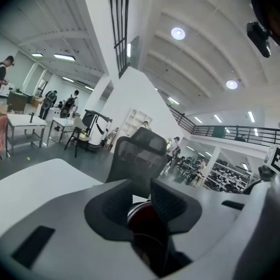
Question: Is the point at [84, 169] further away from the camera than the point at [152, 167]?
Answer: yes

Question: In this image, is the point at [184, 137] over 900 centimeters away from the camera?
Answer: no

Question: How far is the point at [188, 72] from me, looking through this camera, in cm? Digits only.
Answer: 376

Question: How far does the point at [108, 153] lie from the point of view of this shot, in cm? Digits only.
Answer: 268

Question: Need depth of the point at [146, 124] from the camera. [cm] Digits only.
Answer: 336

Question: What's the camera depth reading for the point at [122, 139], in cm? Digits only.
Answer: 69

Question: Measure how far the point at [152, 167] and the point at [146, 124] are from each other. [cm] Digits only.
Answer: 276

